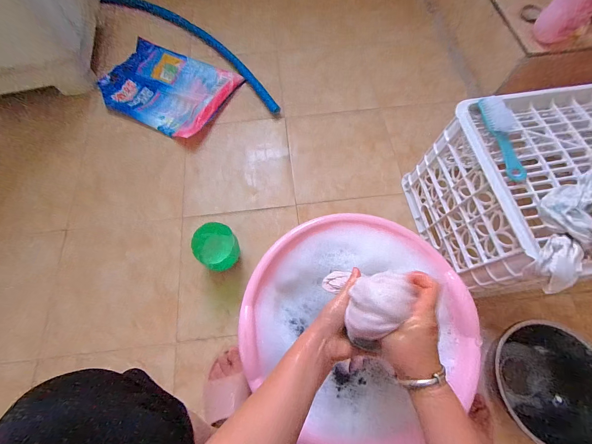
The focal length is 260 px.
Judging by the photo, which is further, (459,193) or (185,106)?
(185,106)

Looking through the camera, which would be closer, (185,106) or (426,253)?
(426,253)

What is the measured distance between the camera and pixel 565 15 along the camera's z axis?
648 millimetres

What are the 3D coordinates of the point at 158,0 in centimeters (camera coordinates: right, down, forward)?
(-55.4, -89.2, 106.5)

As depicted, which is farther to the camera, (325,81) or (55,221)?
(325,81)

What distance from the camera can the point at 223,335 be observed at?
1.925 ft

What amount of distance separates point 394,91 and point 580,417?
35.34 inches

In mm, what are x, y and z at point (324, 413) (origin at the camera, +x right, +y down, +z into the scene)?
(47, 317, 438)

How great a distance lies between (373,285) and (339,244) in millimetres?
211

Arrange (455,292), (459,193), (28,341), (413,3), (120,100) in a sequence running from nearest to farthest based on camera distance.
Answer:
(455,292) < (459,193) < (28,341) < (120,100) < (413,3)

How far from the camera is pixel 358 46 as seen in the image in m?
0.945

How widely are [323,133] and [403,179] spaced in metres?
0.274

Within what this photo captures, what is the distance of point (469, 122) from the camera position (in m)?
0.469

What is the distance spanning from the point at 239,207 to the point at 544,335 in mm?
729

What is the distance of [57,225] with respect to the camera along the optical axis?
26.36 inches

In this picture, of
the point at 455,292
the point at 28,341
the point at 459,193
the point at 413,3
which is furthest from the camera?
the point at 413,3

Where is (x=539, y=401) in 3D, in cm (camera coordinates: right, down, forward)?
(49.2, 36.2, 53.5)

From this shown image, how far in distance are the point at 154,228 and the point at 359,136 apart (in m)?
0.632

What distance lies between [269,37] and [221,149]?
53.6 centimetres

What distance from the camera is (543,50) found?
2.288 feet

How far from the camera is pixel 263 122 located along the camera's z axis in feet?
2.674

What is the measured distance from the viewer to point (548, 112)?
501 millimetres

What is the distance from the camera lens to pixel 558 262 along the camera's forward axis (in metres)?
0.366
